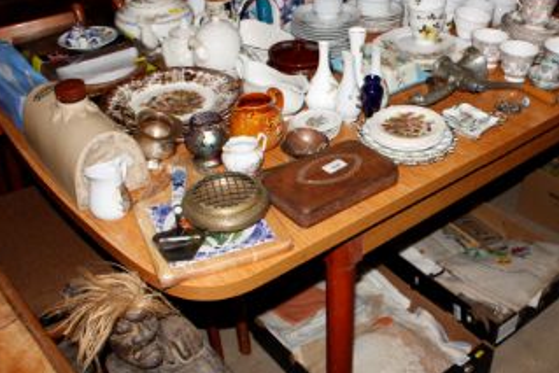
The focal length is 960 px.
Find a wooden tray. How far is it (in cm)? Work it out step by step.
Position in the image: (202, 265)
Endpoints: (142, 237), (288, 249)
Size in pixels = √((288 − 142)² + (249 − 237)²) = 146 px
Actual size ≈ 24.4 cm
Depth = focal length × actual size ÷ size in pixels = 960 × 24.4 ÷ 146 = 160.4 cm
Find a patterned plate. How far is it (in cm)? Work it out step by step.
Position in the image: (174, 95)
Endpoints: (104, 104), (240, 84)
Size in pixels = √((240 − 104)² + (104 − 84)²) = 137 px
Actual size ≈ 28.4 cm
Depth = focal length × actual size ÷ size in pixels = 960 × 28.4 ÷ 137 = 199.0 cm
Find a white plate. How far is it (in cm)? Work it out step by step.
Position in the image: (412, 154)
Endpoints: (360, 139), (451, 151)
Size in pixels = √((451 − 360)² + (151 − 139)²) = 92 px
Actual size ≈ 18.0 cm
Depth = focal length × actual size ÷ size in pixels = 960 × 18.0 ÷ 92 = 187.8 cm
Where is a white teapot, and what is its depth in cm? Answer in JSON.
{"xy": [218, 32], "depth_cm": 201.3}
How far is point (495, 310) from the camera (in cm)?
248.7
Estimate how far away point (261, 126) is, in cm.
183.6
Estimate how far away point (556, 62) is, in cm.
211.2
